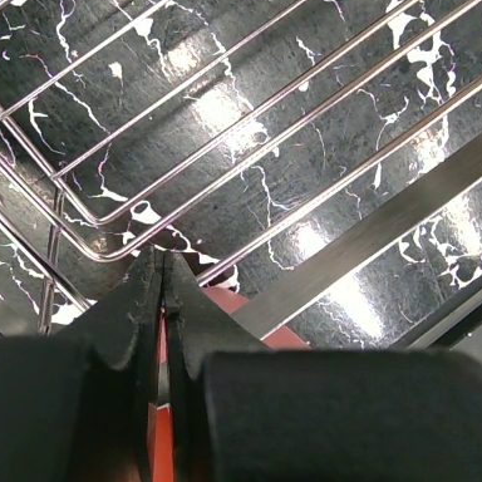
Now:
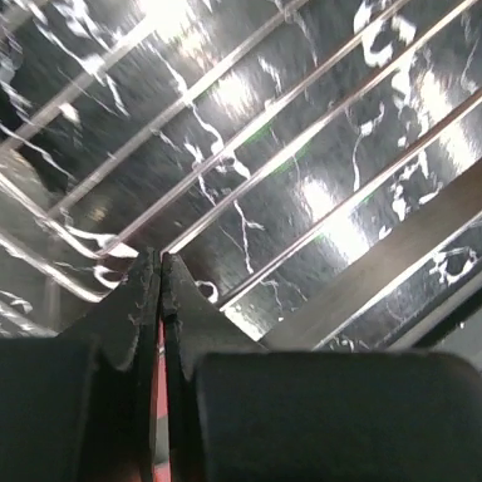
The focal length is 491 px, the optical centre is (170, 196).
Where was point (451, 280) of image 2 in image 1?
[461, 285]
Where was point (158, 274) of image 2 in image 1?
on the gripper
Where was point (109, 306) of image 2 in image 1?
on the gripper
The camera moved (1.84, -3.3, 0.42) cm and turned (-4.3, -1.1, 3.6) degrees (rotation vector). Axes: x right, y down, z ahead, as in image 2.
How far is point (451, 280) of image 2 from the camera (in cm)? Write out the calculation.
In image 1: (461, 285)
Lens distortion: small
With the camera's turn undone = (461, 285) rotated by (4.3, 1.1, -3.6) degrees = (475, 230)
Shift in y = 230 - 280 = -50 px
Pixels from centre = 230 - 196 = 34 px
Depth = (focal length * move down - pixels from centre * move ahead) / shift = (491 * (-3.3) - 34 * 0.42) / (-50) = (-1620.3 - 14.28) / (-50) = -1634.58 / (-50) = 32.7 cm
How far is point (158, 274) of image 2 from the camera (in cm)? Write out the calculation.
In image 1: it moves with the camera, so can't triangulate
Depth ≈ 12.1 cm
